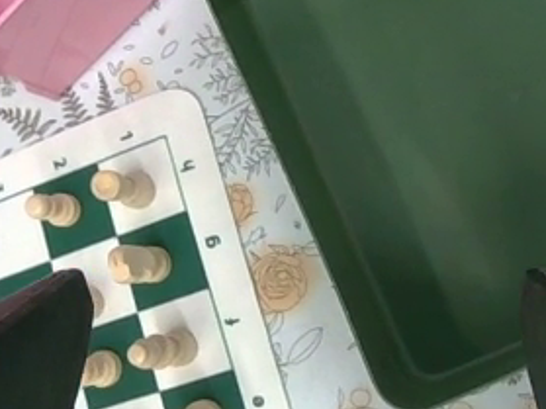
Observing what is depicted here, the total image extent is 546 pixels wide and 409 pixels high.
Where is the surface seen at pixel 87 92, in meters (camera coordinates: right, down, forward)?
(-0.090, -0.055, 0.378)

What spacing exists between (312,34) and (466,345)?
5.96 inches

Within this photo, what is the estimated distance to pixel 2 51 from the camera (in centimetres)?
32.4

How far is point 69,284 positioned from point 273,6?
0.24m

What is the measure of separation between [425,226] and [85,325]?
0.20m

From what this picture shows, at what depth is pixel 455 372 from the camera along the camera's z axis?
0.31 m

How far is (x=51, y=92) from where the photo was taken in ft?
1.23

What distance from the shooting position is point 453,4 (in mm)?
327

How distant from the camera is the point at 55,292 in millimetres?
136

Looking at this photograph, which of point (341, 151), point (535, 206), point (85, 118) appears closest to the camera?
point (535, 206)

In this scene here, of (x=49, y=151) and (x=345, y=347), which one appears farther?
(x=49, y=151)

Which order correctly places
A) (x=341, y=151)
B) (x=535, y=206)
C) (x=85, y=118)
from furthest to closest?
(x=85, y=118) → (x=341, y=151) → (x=535, y=206)

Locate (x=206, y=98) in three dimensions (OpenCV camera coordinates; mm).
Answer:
(-31, -49, 357)

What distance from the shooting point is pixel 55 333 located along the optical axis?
0.14m

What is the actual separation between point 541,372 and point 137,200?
24.7 cm

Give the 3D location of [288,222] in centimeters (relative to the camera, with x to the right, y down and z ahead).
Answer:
(0.7, 0.8, 34.0)

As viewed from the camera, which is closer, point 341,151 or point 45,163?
point 341,151

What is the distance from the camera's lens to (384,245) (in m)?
0.33

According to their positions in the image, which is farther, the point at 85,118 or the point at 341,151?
the point at 85,118

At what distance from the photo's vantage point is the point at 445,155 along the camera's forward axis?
1.056 ft

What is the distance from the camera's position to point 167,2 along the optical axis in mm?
369

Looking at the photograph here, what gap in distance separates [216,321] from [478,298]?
0.378 feet

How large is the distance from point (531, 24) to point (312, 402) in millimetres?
185
